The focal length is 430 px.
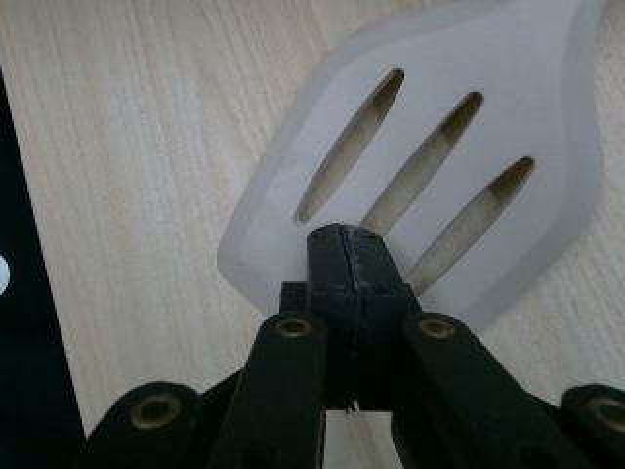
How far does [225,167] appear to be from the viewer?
12.7 cm

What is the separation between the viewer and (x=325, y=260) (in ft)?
0.288

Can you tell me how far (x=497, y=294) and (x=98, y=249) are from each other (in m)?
0.116

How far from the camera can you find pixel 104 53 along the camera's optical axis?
14.0 cm

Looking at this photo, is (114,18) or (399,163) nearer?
(399,163)

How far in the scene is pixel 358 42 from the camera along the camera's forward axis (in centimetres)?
12.3

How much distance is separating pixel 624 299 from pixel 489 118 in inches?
2.23

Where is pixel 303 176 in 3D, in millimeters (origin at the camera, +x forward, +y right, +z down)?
(120, -3, -16)

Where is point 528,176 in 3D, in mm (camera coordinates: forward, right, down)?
(114, 57, -15)

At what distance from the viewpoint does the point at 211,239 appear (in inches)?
4.90

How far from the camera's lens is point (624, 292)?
10.7 centimetres

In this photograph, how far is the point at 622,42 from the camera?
117 millimetres

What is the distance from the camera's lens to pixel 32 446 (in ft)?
0.419

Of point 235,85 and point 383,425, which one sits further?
point 235,85

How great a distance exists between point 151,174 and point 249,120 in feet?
0.114

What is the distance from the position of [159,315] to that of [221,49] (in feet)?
0.277

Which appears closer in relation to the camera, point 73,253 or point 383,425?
point 383,425

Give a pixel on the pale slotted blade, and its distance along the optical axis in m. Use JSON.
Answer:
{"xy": [436, 167], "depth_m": 0.118}
